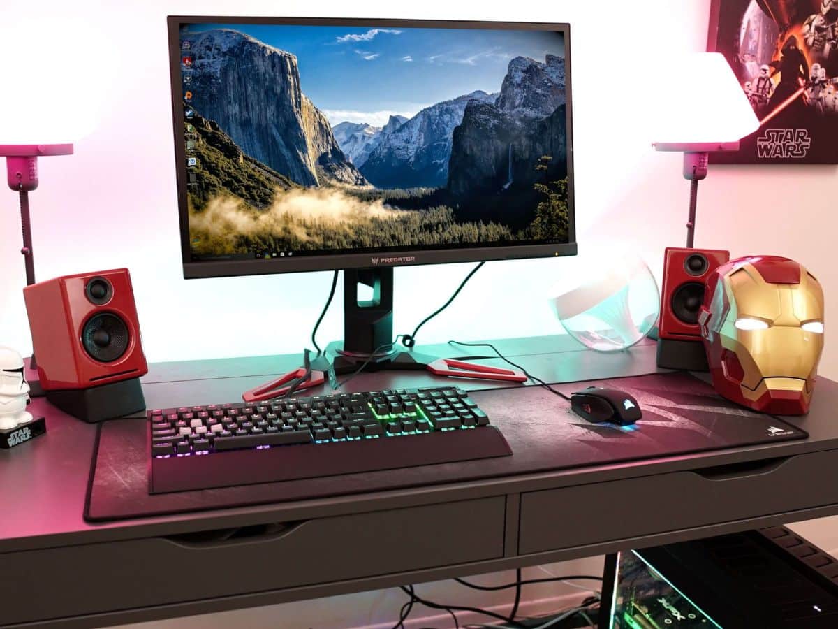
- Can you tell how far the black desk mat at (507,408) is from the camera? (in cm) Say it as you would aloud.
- One hundred seventy-one centimetres.
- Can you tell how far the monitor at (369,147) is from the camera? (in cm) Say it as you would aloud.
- One hundred eighty-one centimetres.
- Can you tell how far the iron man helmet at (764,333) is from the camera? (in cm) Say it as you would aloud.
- One hundred sixty-seven centimetres.
